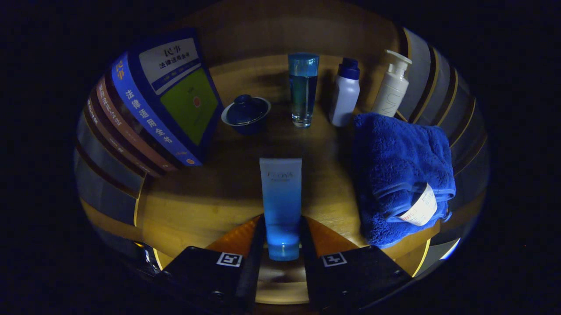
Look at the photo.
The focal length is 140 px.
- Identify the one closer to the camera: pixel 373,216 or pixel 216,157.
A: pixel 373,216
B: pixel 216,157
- A
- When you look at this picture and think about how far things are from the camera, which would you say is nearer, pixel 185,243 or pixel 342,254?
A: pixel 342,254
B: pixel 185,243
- A
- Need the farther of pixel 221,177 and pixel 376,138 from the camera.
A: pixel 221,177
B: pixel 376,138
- A
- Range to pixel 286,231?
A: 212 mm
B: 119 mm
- B
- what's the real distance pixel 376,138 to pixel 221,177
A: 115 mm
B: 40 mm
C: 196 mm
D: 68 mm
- C
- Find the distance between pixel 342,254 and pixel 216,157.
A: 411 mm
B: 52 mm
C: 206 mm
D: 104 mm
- C
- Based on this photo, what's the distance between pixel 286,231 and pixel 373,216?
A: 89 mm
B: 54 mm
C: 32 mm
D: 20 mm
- A
